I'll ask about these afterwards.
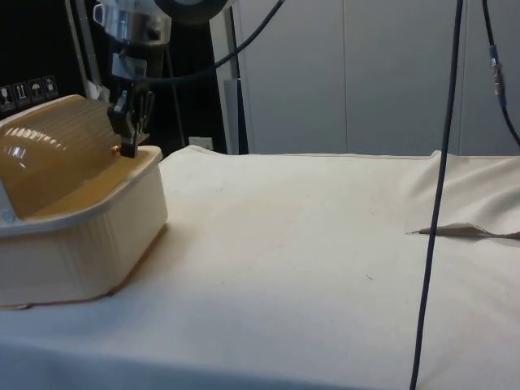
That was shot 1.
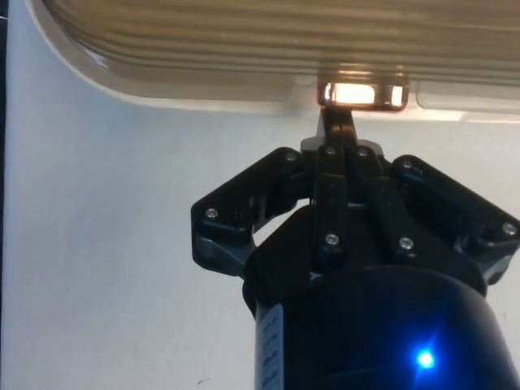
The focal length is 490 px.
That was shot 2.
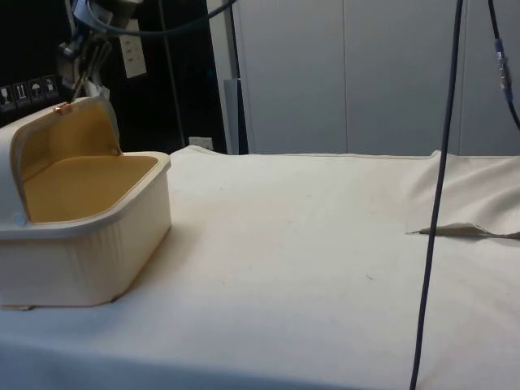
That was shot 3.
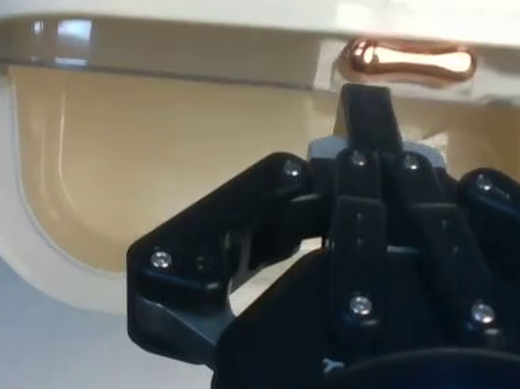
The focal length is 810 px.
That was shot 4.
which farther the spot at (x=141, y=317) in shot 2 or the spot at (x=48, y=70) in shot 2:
the spot at (x=141, y=317) in shot 2
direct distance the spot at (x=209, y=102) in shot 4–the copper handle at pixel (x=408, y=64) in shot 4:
28.1 centimeters
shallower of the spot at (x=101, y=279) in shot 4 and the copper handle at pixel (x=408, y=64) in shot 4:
the copper handle at pixel (x=408, y=64) in shot 4
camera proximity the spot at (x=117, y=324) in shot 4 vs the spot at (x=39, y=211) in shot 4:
the spot at (x=39, y=211) in shot 4
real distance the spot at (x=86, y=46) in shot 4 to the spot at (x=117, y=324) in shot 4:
30.2 centimeters
